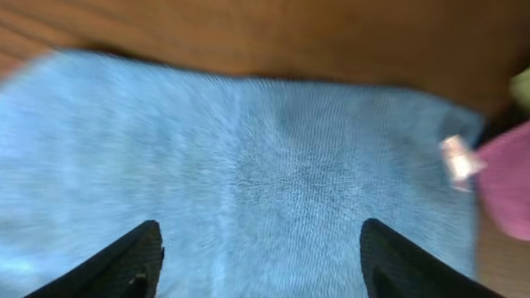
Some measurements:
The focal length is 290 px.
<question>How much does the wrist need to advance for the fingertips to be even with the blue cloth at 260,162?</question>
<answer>~8.4 cm</answer>
